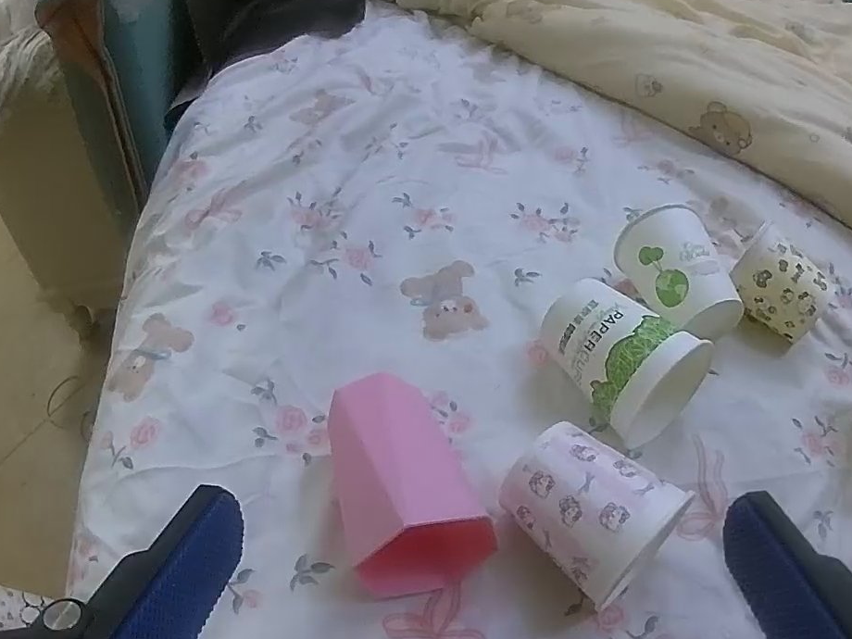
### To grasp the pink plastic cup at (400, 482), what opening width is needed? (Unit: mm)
59

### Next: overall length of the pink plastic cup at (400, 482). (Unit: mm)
110

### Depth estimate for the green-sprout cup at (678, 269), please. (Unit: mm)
348

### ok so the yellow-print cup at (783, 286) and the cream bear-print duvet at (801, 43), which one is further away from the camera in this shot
cream bear-print duvet

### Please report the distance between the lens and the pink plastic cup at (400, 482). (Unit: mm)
228

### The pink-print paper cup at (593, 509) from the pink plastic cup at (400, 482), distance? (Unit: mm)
81

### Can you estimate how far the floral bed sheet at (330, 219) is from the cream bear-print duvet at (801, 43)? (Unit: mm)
739

